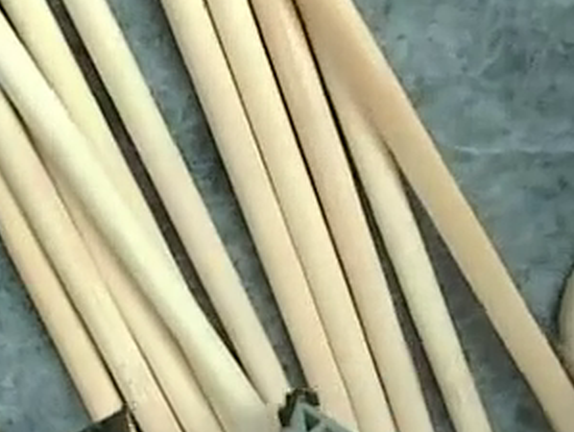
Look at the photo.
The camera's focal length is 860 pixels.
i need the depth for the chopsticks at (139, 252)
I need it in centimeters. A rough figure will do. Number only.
13
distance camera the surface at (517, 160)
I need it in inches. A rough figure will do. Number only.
6
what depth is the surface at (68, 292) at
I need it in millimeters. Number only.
130
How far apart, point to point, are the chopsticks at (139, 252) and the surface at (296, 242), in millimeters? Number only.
24
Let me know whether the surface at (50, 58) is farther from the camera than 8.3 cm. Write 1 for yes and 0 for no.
1
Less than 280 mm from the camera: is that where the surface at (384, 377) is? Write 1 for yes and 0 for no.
1
